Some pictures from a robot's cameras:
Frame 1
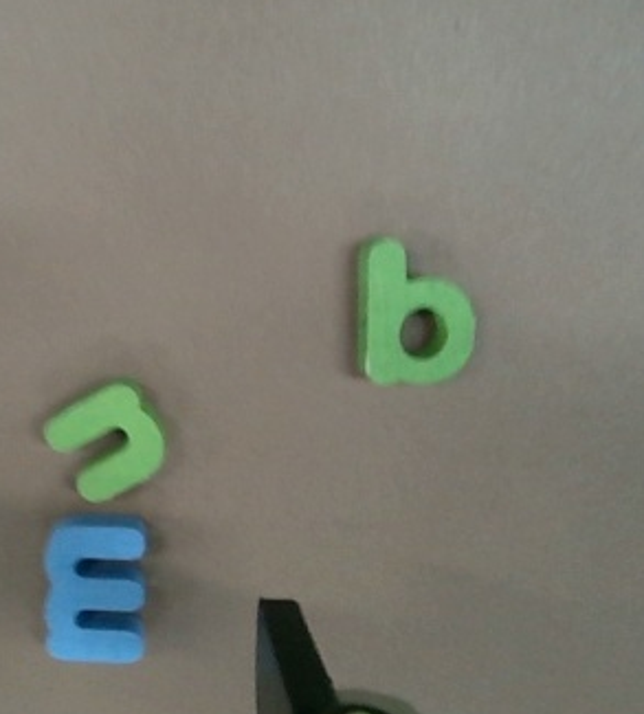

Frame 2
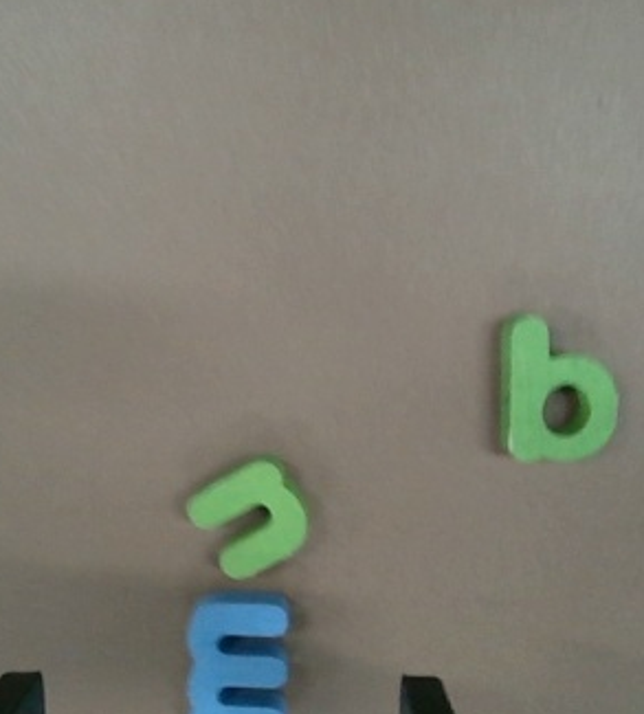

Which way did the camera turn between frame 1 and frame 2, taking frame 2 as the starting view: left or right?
right

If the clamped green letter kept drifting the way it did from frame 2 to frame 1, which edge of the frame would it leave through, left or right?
left

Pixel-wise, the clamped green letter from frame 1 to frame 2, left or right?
right

